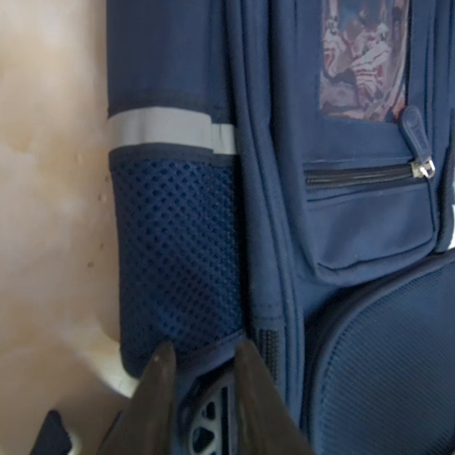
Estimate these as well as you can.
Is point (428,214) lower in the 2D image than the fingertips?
no

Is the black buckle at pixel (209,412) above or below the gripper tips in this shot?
below

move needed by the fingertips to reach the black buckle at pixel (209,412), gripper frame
right by 0.2 centimeters, down by 1.2 centimeters and back by 1.0 centimeters

